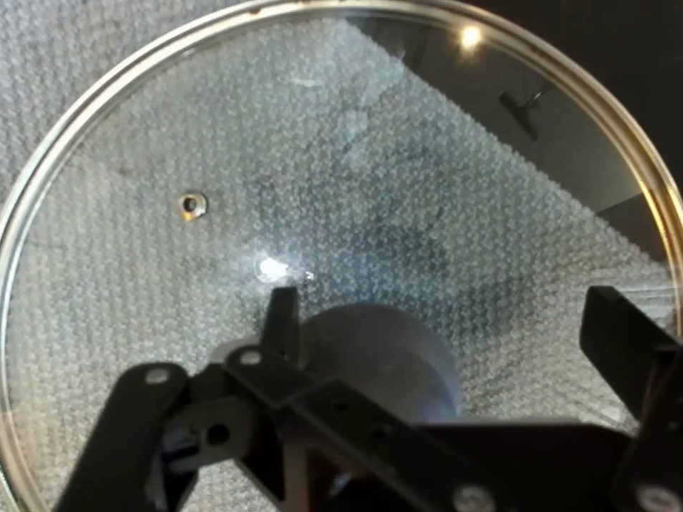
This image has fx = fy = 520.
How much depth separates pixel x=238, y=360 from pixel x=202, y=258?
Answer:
approximately 3.1 inches
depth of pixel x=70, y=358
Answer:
approximately 7.7 inches
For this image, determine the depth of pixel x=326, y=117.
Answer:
approximately 7.5 inches
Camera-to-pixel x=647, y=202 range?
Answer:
approximately 7.8 inches
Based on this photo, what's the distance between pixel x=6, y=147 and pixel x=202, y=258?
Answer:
approximately 3.1 inches
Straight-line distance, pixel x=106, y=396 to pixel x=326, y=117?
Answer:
approximately 5.3 inches
